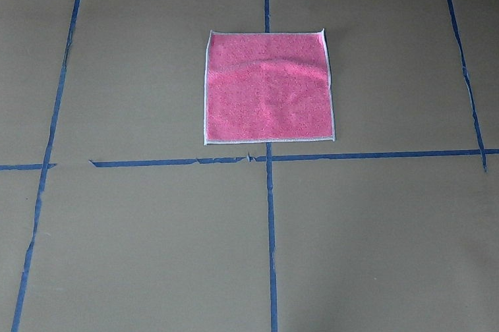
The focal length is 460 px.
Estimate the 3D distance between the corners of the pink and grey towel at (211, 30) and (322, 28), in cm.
23.0
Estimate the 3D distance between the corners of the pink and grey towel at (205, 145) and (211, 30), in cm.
24.7
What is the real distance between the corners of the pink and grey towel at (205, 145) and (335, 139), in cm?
24.3
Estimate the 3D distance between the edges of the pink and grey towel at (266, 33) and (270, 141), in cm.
23.4
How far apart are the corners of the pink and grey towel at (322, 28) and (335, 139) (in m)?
0.243
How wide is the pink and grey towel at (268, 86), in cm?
24.5
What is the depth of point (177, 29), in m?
0.937
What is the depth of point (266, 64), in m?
0.902
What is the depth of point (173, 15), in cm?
95.5
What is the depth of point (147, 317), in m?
0.722
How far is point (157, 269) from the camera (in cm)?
75.1
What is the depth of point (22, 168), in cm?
80.9
